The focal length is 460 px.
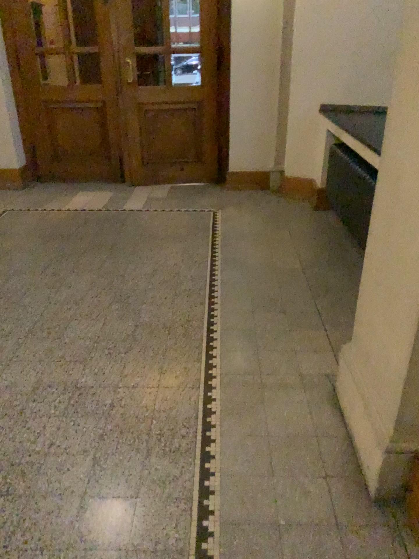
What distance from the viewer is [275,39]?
4.57 metres

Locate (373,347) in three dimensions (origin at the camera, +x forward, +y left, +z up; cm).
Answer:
(168, -60, -27)

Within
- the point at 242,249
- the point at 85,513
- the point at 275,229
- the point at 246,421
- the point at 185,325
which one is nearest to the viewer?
the point at 85,513

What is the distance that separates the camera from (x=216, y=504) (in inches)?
65.2

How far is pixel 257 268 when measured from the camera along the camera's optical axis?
3.40 meters

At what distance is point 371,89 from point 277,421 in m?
3.37

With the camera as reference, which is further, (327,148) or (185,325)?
(327,148)

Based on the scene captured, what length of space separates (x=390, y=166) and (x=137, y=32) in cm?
407

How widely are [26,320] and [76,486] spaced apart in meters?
1.32

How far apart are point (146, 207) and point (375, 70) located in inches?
97.7

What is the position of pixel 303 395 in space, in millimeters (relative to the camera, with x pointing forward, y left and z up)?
(2166, -444, -571)

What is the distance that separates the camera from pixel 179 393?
86.3 inches

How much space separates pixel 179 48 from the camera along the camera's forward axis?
491 cm

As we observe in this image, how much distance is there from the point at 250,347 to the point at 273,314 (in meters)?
0.37

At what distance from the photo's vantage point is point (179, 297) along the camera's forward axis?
3039 mm

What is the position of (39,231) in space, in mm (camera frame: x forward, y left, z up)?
(4148, 1520, 376)

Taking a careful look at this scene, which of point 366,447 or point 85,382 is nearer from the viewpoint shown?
point 366,447

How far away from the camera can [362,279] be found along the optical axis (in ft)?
5.78

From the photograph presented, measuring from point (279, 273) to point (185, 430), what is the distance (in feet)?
5.33

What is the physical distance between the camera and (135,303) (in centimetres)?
297

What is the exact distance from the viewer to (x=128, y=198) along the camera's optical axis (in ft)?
16.3

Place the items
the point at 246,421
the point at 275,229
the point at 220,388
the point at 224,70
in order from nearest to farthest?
the point at 246,421
the point at 220,388
the point at 275,229
the point at 224,70

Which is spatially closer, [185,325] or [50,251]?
[185,325]
